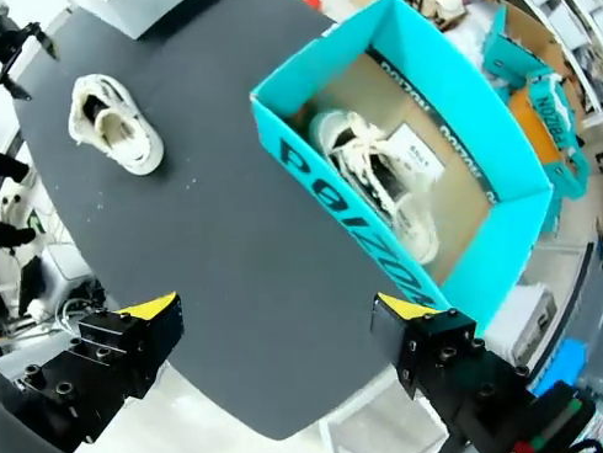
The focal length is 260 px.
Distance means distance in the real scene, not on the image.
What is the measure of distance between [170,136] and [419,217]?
419mm

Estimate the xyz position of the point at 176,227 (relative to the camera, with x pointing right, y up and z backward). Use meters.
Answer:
(-0.196, -0.003, -0.376)

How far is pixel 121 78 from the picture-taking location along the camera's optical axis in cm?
35.7

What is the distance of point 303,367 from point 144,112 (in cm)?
52.3

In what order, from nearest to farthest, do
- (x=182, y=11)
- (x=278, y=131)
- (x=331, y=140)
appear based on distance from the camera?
(x=278, y=131) → (x=331, y=140) → (x=182, y=11)

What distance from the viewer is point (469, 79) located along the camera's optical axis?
281 millimetres

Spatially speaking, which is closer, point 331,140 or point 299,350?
point 331,140

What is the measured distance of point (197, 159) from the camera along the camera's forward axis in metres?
0.38

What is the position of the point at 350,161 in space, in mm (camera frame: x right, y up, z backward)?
(61, 80, -313)

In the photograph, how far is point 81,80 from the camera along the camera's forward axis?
0.29m

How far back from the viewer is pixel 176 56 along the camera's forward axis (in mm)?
369

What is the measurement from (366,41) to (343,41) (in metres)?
0.10

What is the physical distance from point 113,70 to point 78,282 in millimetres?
982

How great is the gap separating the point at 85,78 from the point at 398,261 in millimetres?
594

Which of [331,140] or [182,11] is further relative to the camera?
[182,11]

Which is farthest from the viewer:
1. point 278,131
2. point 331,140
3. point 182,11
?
point 182,11

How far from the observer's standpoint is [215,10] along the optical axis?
374 millimetres

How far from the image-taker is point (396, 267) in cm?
31.4

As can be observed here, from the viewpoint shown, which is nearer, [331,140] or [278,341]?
[331,140]

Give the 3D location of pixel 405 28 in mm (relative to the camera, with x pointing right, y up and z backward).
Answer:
(170, 297, -291)

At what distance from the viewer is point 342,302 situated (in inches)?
15.75

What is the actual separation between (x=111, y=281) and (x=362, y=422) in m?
1.50

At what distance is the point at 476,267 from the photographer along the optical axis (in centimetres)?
35.9
